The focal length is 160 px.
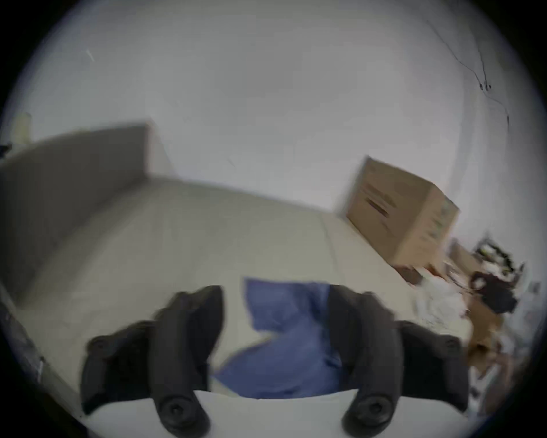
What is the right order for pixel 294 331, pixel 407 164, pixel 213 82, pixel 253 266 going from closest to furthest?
pixel 294 331 → pixel 253 266 → pixel 213 82 → pixel 407 164

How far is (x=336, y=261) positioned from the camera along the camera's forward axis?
664 mm

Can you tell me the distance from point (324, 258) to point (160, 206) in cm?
79.9

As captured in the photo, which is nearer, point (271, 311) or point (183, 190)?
point (271, 311)

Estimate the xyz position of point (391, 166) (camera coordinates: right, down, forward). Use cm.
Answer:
(76.0, -34.0, 84.4)

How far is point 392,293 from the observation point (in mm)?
532

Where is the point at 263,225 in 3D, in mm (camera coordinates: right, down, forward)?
(-48, 32, 782)

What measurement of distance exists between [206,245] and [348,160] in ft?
3.51

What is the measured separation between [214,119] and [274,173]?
53.4 centimetres

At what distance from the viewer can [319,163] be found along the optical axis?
41.56 inches

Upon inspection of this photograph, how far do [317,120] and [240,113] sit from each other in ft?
1.61

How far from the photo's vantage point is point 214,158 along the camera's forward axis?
96.7cm

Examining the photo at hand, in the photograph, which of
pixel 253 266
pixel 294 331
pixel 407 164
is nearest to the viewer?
pixel 294 331

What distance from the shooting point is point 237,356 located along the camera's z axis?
10.16 inches

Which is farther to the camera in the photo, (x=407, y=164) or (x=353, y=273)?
(x=407, y=164)

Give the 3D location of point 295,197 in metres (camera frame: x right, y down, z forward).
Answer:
(0.156, -0.154, 1.161)

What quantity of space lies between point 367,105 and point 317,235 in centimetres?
100.1

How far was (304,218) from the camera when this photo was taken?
0.99 metres

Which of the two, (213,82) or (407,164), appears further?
(407,164)

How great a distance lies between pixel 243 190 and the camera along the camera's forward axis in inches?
43.04

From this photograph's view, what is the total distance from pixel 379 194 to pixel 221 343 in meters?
1.13

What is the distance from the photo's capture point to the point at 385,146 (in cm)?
101.5

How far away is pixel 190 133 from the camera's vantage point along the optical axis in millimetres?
865
